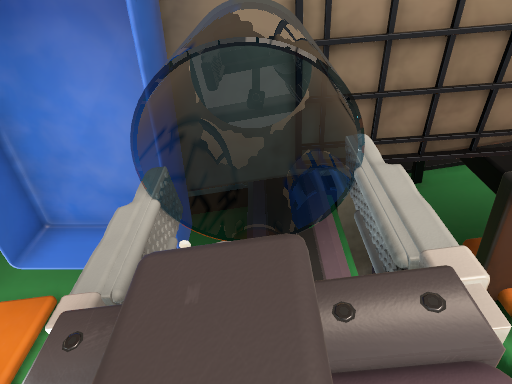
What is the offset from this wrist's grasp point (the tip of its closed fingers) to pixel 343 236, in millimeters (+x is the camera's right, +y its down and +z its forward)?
(330, 177, 1035)

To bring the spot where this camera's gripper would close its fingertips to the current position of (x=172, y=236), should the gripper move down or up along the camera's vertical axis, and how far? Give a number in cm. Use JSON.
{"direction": "down", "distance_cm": 2.9}

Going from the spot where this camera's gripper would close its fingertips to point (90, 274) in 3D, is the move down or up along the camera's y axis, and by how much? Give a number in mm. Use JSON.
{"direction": "down", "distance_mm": 35}

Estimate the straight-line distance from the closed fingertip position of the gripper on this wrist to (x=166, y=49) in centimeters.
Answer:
27.0

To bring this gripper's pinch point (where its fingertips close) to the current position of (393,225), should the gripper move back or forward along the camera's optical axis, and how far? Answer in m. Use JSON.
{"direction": "back", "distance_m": 0.062}

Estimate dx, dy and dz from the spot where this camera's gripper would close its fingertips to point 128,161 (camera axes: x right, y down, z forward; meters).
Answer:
(-0.177, -0.034, 0.278)

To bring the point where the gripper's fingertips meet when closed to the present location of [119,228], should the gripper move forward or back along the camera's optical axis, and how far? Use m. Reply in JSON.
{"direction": "back", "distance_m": 0.039}

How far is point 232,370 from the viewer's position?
0.127 feet

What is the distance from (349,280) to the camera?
7.1 cm

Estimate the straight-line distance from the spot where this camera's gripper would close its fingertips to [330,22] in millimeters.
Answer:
258

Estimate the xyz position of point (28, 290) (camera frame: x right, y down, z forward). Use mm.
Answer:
(-967, 419, 1340)

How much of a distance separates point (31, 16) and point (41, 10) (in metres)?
0.014

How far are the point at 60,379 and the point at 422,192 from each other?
4.442ft

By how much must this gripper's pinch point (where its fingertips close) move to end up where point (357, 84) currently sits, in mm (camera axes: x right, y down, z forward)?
(121, -121, 222)

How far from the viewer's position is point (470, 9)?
0.334m

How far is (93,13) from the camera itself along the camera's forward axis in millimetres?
329

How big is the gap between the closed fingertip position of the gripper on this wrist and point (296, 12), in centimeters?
24.6

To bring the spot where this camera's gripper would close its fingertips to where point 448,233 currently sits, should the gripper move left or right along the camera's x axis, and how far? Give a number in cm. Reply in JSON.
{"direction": "right", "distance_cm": 5.3}

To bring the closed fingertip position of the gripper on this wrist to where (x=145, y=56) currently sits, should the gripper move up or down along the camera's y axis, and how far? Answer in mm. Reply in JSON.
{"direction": "up", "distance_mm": 114}

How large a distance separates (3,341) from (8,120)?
1.079m
